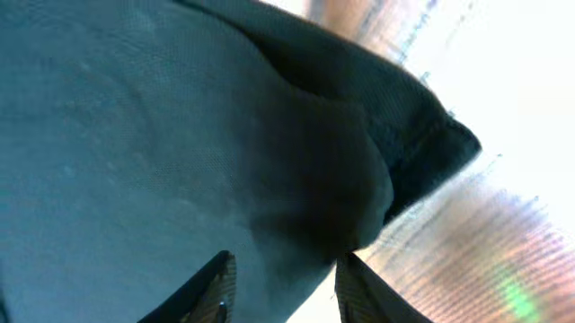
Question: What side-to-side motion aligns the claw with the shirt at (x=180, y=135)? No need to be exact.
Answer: 3 cm left, roughly.

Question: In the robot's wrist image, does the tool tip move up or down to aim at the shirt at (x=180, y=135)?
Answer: It has to go up to point at the shirt at (x=180, y=135).

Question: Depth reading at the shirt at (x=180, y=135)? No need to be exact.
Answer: Roughly 9 cm from the viewpoint.

